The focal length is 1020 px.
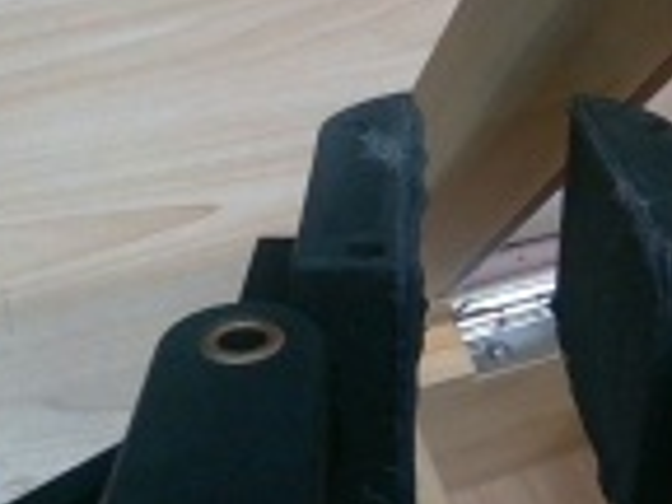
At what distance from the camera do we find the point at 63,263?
0.293 meters

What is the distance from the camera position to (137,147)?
12.61 inches

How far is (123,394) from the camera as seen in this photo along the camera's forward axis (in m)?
0.272

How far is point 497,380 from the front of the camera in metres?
0.206

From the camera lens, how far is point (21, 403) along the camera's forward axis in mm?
268

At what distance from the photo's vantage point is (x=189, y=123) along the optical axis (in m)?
0.327

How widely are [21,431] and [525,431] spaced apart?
125 millimetres

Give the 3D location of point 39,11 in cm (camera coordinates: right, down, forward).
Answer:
(-10.3, -8.4, 35.2)

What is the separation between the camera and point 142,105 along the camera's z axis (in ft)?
1.083

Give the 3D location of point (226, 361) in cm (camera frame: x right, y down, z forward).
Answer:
(-0.7, 0.7, 7.0)

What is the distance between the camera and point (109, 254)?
29.6 centimetres

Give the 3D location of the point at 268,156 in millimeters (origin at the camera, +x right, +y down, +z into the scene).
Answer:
(-21, -31, 322)

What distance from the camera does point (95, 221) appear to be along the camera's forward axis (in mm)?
302

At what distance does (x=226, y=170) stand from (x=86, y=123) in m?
0.048
